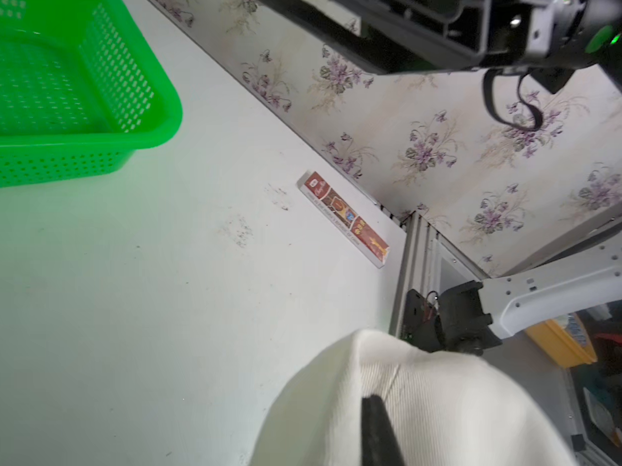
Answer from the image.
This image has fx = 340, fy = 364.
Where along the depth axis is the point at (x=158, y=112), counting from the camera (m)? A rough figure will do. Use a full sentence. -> The camera sees the point at (x=158, y=112) at a depth of 0.39 m.
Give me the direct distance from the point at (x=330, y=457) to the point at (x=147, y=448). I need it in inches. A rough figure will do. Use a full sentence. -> The 3D distance between the point at (x=330, y=457) and the point at (x=147, y=448) comes to 12 in.
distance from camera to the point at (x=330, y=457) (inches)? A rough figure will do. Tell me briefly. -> The point at (x=330, y=457) sits 3 in from the camera.
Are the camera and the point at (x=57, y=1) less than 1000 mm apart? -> yes
